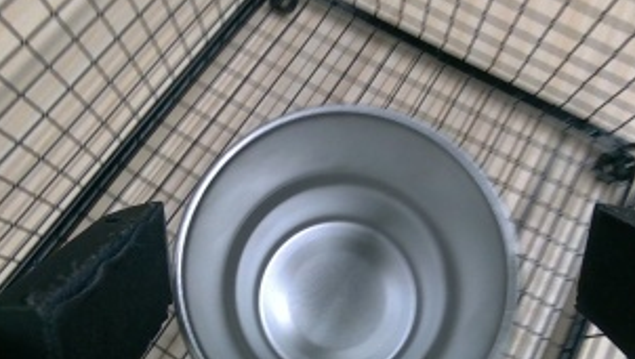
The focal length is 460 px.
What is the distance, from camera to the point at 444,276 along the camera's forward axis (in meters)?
0.120

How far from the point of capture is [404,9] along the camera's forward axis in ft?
0.803

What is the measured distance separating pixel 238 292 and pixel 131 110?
0.117 m

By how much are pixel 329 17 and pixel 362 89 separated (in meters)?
0.046

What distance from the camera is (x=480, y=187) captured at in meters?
0.108

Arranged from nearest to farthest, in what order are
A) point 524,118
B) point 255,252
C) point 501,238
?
1. point 501,238
2. point 255,252
3. point 524,118

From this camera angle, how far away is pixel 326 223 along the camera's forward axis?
0.136 m

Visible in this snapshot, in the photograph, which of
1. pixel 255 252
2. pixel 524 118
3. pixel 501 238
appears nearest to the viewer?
pixel 501 238

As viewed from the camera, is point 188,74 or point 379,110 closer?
point 379,110

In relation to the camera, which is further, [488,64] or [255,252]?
[488,64]

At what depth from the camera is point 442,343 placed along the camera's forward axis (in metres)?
0.111

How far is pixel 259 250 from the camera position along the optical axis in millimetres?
131

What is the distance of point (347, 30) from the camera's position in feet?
0.775

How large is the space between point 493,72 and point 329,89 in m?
0.084

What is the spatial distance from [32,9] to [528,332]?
0.951ft

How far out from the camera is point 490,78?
218 millimetres

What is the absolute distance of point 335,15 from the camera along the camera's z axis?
0.784 ft

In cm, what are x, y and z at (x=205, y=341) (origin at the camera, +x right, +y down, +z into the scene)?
(-2.6, 3.8, 10.6)

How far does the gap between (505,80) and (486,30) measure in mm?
40

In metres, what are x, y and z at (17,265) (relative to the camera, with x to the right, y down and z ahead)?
(-0.124, 0.036, 0.190)

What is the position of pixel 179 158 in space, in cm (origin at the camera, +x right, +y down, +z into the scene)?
(-6.4, -1.0, 21.3)

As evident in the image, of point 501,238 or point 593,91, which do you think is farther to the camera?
point 593,91

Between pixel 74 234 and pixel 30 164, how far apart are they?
43 mm
